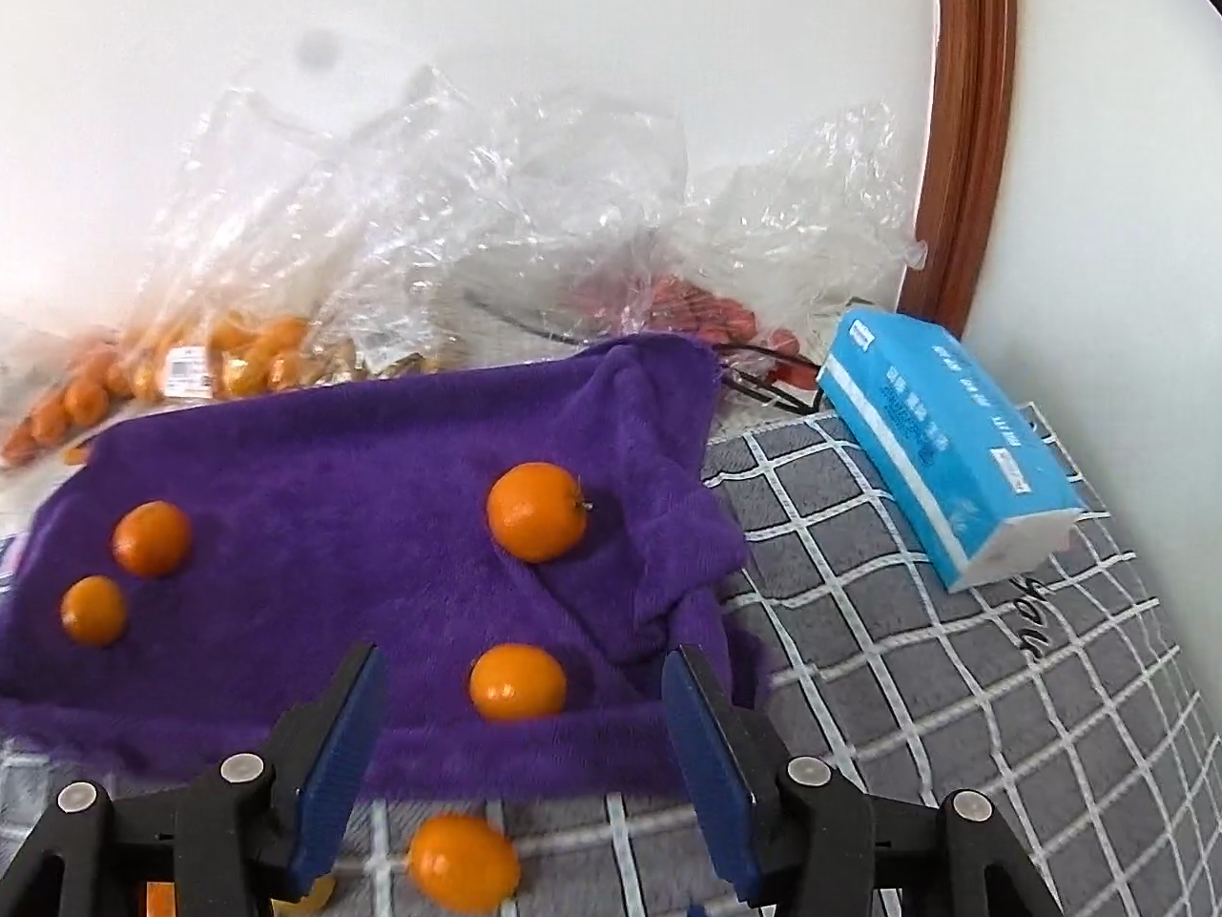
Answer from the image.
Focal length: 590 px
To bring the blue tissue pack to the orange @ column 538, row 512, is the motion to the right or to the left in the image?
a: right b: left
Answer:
b: left
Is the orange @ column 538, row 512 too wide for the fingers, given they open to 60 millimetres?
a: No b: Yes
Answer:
a: No
